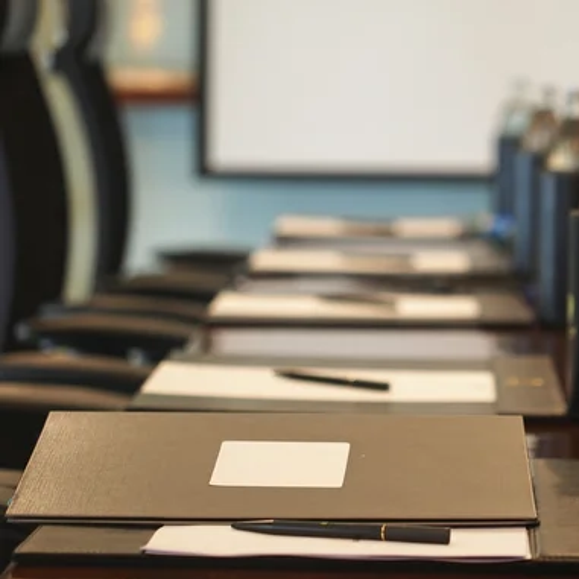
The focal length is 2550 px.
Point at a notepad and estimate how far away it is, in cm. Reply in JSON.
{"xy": [338, 549], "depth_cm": 144.3}
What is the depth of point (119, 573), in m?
1.420
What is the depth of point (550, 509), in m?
1.532
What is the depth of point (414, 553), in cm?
143.3
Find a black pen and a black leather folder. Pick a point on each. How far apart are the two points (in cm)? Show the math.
Black pen: pixel (348, 531), depth ≈ 146.3 cm
Black leather folder: pixel (552, 541), depth ≈ 146.0 cm
Offset in the image plane ≈ 11.7 cm
Depth offset = 146.3 - 146.0 = 0.3 cm
Distance = sqrt(offset in the image plane^2 + depth offset^2) = sqrt(11.7^2 + 0.3^2) = 11.7 cm
